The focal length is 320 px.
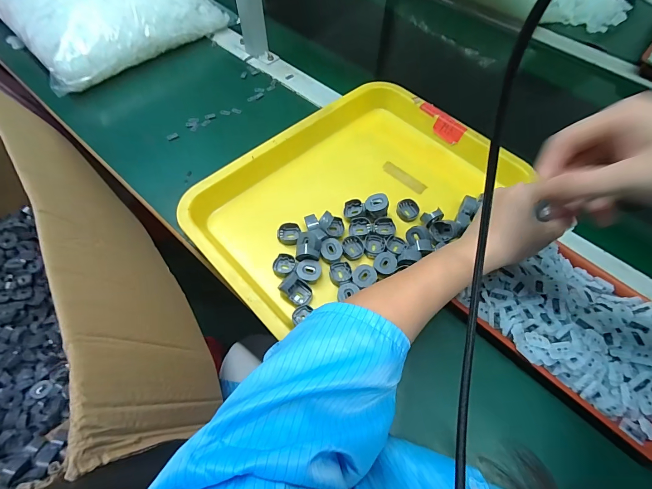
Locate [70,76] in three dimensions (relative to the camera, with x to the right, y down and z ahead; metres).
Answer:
(-0.386, -0.254, 0.499)

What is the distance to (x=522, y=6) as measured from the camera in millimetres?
662

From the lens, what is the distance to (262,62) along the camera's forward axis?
0.589 meters

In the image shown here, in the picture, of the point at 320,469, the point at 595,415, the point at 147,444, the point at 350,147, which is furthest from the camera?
the point at 350,147

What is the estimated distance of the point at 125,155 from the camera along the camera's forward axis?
0.459 m

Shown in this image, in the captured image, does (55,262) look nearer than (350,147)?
Yes

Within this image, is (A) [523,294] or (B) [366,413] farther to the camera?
(A) [523,294]

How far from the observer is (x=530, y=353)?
309 mm

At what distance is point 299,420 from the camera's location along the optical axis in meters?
0.205

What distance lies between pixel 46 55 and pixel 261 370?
0.593 m

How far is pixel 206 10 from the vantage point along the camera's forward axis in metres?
0.609

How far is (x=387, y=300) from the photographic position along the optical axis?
0.266 metres

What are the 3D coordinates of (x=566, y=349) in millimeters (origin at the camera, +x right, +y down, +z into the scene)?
(229, 100, 300)

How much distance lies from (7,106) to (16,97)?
334 mm

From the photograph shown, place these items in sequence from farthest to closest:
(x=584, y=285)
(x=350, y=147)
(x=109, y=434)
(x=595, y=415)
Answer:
(x=350, y=147) → (x=584, y=285) → (x=595, y=415) → (x=109, y=434)

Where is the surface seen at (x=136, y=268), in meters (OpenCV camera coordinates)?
(-0.234, 0.030, 0.402)

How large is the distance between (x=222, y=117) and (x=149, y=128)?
108mm

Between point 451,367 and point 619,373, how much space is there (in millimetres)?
150

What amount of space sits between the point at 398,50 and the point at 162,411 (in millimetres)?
990

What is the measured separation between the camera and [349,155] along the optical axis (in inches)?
18.12

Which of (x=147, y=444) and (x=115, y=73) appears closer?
(x=147, y=444)

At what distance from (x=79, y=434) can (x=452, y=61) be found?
1000 millimetres

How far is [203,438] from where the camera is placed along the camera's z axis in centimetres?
18.1
